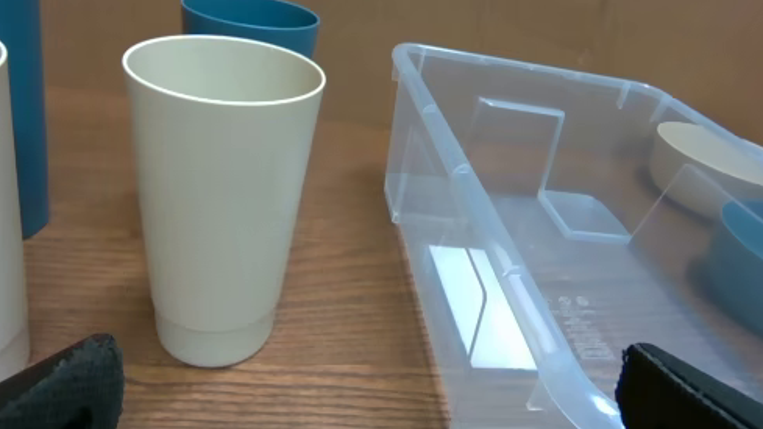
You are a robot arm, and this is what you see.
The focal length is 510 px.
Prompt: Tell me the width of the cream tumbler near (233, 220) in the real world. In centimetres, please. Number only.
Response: 7.4

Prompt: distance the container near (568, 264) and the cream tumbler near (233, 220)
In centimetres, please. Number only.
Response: 31.9

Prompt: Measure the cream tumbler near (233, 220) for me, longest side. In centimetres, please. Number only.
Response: 17.6

